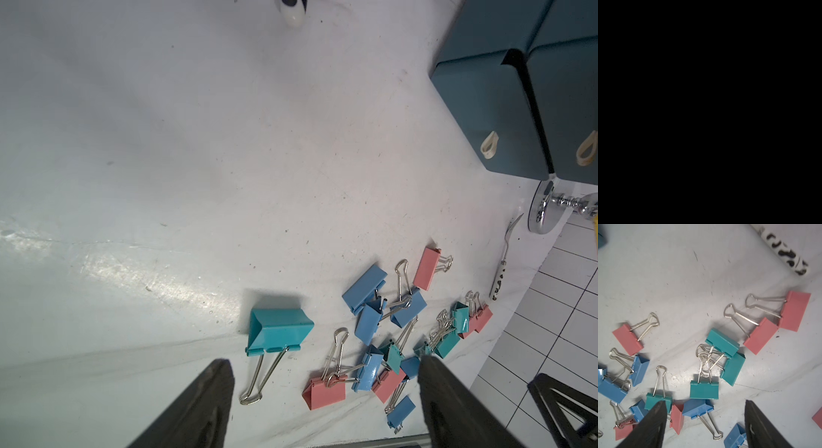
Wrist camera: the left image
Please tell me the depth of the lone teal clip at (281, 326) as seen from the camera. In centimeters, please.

20.8 cm or so.

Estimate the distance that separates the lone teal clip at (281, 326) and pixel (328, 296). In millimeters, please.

I'd say 68 mm.

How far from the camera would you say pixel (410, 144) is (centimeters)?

Depth: 24.8 cm.

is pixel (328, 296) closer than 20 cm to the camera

nope

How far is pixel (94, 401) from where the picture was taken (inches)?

Pixel (94, 401) sits about 6.9 in away.

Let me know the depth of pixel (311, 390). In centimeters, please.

Roughly 27.5 cm.

